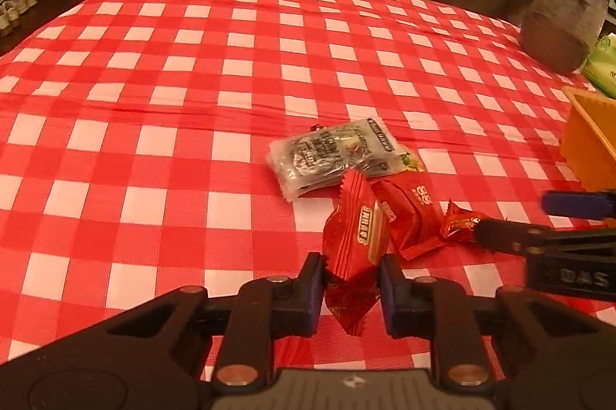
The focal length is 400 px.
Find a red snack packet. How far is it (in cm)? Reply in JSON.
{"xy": [415, 216], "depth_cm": 24.5}
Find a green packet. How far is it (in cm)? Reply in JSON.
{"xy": [615, 74], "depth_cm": 59.4}
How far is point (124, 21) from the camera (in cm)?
35.7
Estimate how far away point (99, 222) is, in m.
0.201
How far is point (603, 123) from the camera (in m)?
0.401
